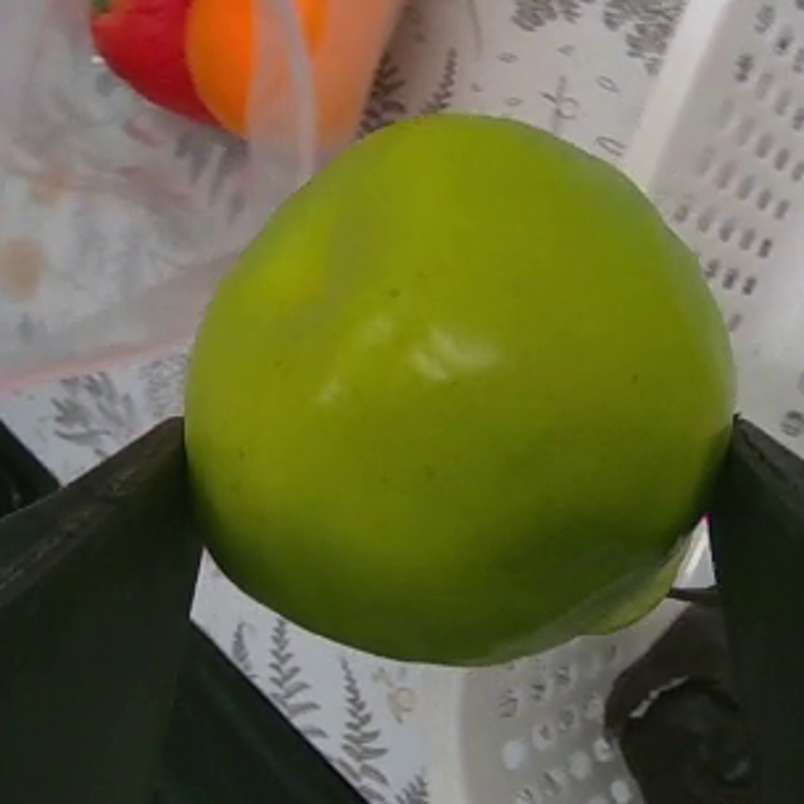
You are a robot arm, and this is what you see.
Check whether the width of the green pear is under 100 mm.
yes

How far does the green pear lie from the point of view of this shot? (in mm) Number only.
108

